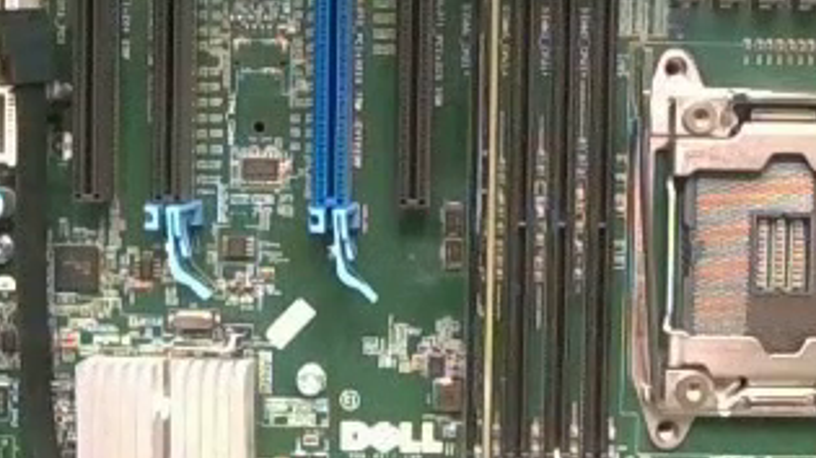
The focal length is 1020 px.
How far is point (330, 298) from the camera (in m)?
0.266
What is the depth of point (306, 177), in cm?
26.5
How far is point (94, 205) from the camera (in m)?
0.266
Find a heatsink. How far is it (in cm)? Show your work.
Position in the image: (167, 423)
Edges: (79, 441), (255, 441)
Apparent size = 255 - 79 = 176 px
Real size ≈ 4.4 cm
Distance = focal length · real size / apparent size = 1020 · 4.4 / 176 = 25.5 cm
